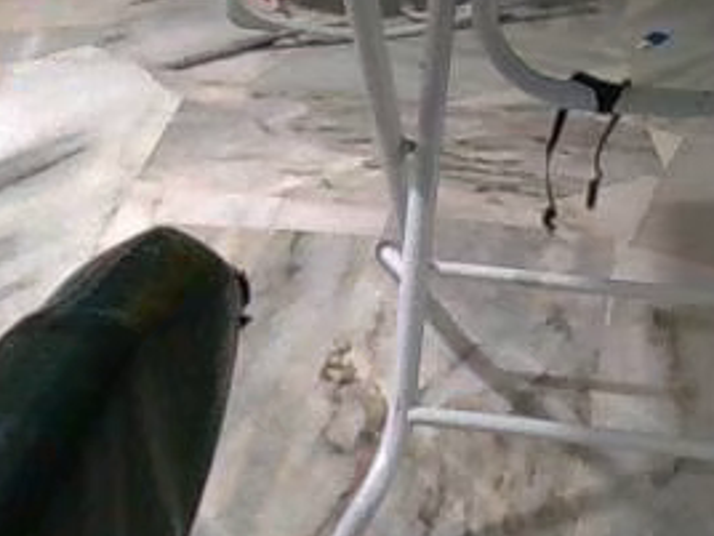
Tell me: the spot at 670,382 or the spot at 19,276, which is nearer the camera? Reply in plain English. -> The spot at 670,382.
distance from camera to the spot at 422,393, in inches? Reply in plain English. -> Estimated at 46.9 inches.
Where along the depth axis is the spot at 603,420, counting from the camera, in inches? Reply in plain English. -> 44.8 inches, roughly.
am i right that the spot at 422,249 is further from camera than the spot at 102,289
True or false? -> True
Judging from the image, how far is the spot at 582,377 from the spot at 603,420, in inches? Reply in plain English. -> 2.7 inches
